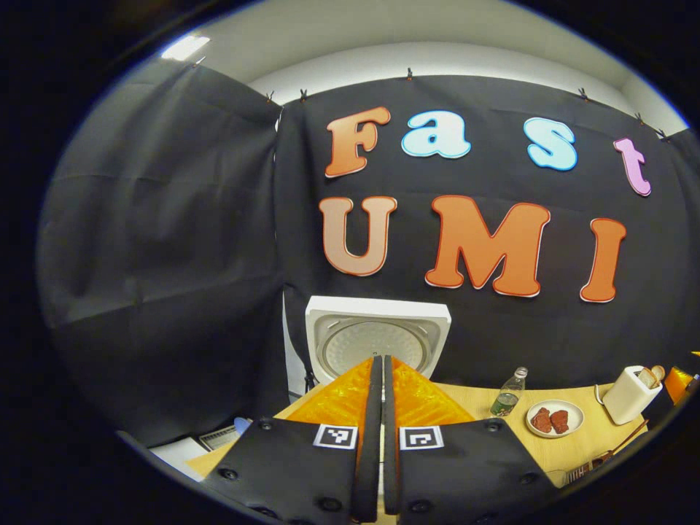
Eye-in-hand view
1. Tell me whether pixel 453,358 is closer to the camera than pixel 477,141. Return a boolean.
False
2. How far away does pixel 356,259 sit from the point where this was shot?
Approx. 877 mm
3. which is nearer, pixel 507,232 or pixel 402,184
Pixel 507,232
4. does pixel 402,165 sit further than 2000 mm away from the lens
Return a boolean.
False
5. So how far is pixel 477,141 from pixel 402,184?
Approx. 317 mm
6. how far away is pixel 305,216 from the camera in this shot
Approx. 1034 mm
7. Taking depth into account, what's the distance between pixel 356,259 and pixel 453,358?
Approx. 540 mm
